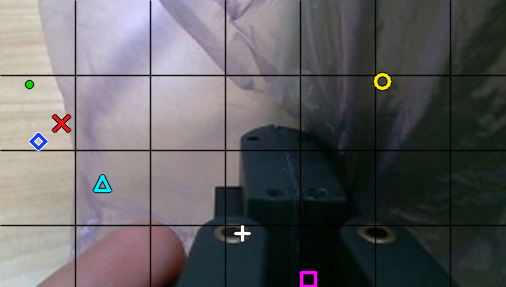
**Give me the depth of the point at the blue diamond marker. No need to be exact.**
Roughly 217 millimeters.

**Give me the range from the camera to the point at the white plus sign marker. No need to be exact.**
Roughly 75 millimeters.

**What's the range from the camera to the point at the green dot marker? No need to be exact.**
Roughly 238 millimeters.

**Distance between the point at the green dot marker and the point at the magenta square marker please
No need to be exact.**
Roughly 213 millimeters.

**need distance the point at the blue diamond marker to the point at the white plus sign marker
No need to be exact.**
Roughly 178 millimeters.

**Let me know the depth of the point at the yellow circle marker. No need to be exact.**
Roughly 94 millimeters.

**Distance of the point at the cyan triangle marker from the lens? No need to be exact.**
Roughly 210 millimeters.

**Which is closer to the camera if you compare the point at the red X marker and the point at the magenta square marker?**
The point at the magenta square marker.

